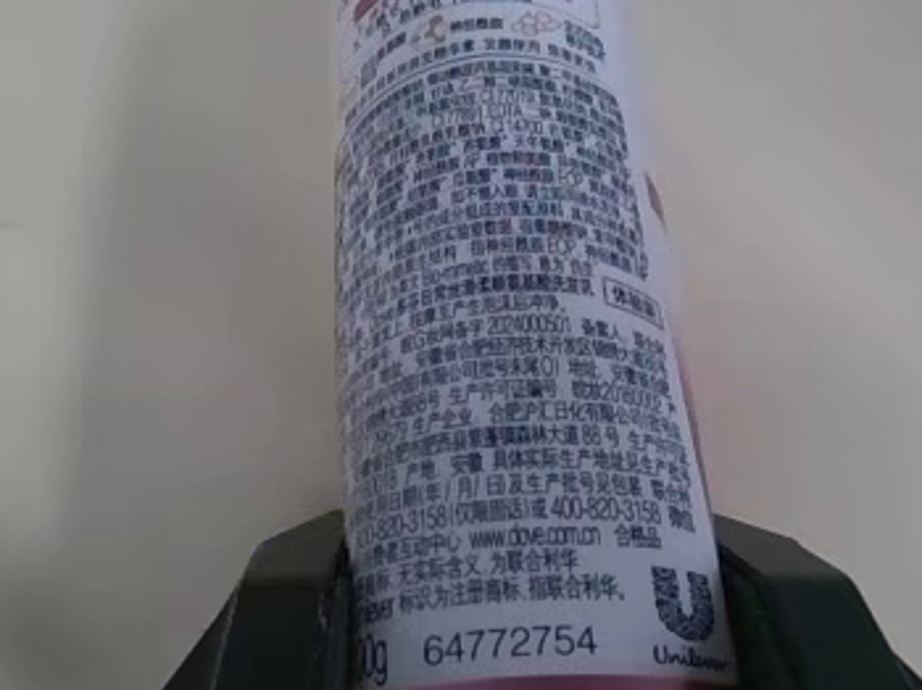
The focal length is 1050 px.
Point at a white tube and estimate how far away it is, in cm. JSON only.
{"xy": [543, 667], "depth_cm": 7.0}
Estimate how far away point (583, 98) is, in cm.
9.4
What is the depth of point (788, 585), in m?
0.074
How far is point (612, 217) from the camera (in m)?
0.088
